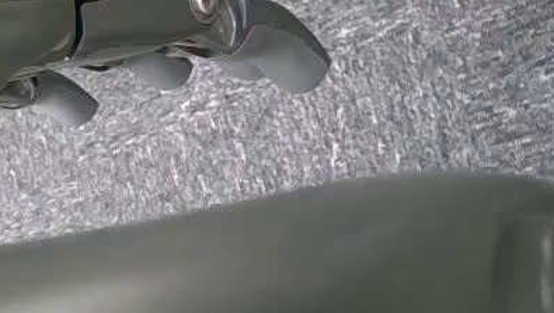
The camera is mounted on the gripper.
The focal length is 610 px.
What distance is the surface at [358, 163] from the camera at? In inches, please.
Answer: 27.1
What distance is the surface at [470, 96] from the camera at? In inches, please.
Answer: 25.3
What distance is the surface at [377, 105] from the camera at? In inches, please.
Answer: 26.8
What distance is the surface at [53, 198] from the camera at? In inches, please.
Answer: 34.7
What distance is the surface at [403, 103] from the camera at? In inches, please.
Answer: 26.4
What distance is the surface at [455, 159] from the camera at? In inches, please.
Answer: 25.4
